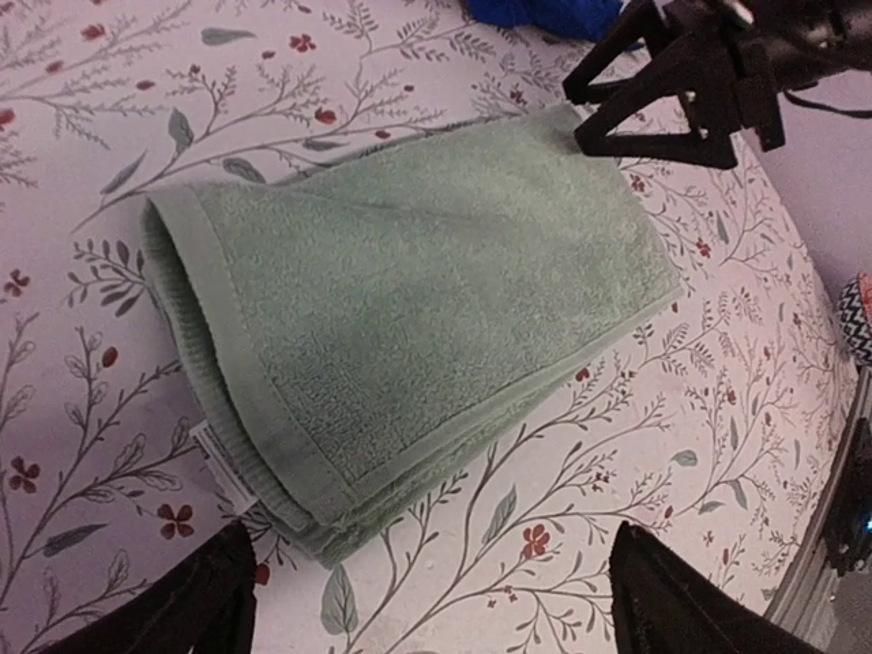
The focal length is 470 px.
Is the white care label at (237, 491) inside a full-height crop that spans from the image's left edge to the gripper? Yes.
From the camera's perspective, if the gripper moves sideways to knock the white care label at (237, 491) aside, is the gripper side closest to the white care label at (237, 491) its right or left? Left.
If the camera rolled a half turn around its lens axis, which side of the image would the cloth at (570, 19) be on, right or left? Left.
Would turning the camera to the right make the cloth at (570, 19) drift toward the edge of the frame? No.
